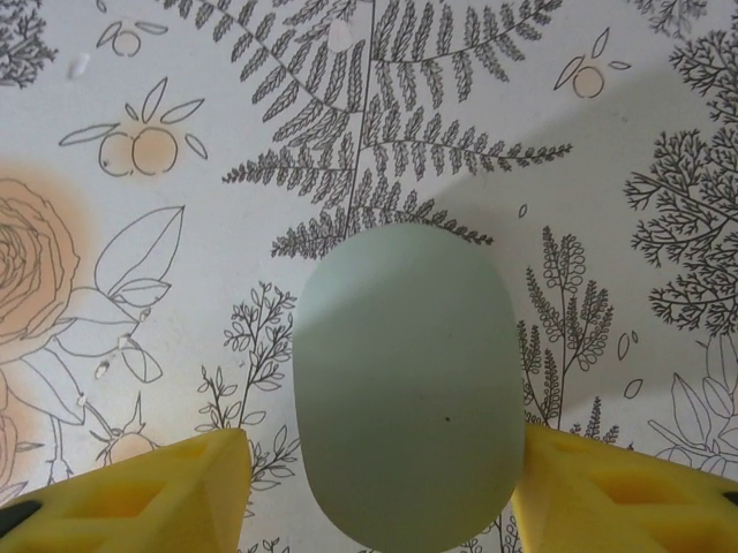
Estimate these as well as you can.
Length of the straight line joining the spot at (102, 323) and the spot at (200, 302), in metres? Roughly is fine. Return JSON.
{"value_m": 0.02}
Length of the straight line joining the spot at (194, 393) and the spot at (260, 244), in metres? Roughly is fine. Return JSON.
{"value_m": 0.04}
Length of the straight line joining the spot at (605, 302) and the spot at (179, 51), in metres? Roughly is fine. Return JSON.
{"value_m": 0.11}
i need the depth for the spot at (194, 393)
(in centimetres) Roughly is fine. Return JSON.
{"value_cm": 10}
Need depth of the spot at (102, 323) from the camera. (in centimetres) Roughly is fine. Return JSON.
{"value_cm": 10}
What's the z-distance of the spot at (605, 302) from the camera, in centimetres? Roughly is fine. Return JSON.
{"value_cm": 10}
